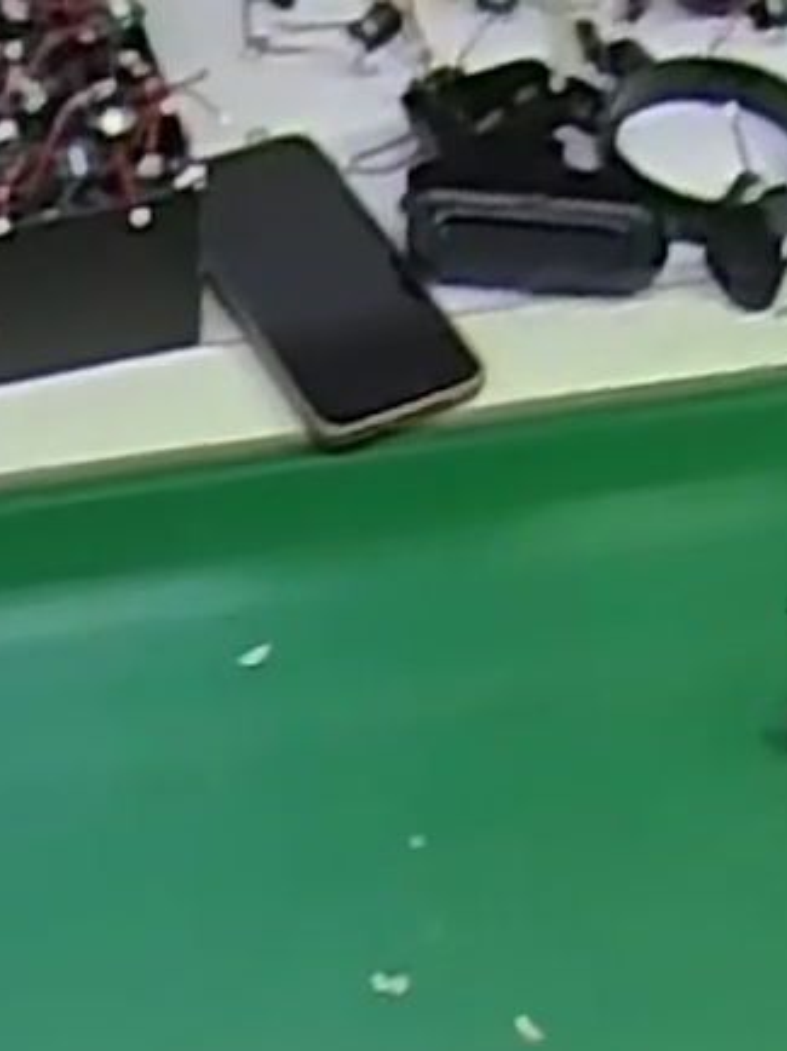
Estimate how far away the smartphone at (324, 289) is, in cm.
77.6
